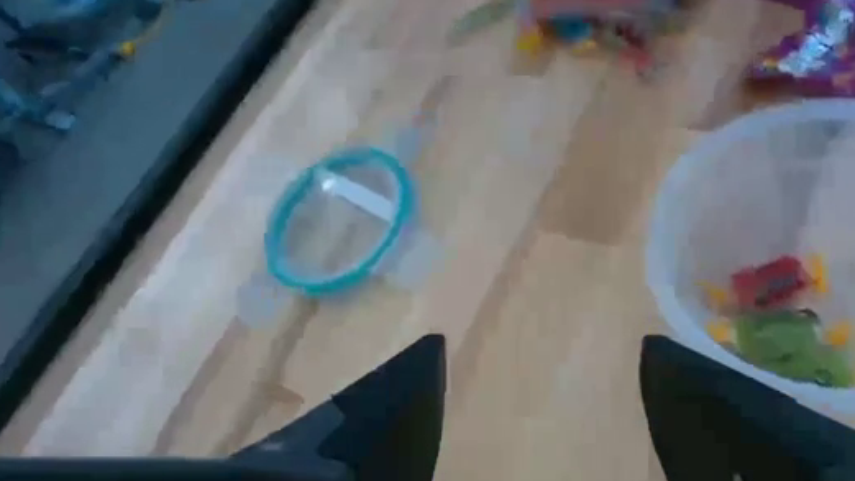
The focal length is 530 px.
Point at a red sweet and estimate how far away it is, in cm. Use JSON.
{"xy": [767, 284], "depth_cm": 22.8}
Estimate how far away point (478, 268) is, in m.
0.290
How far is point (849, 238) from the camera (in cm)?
22.0
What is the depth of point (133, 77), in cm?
206.8
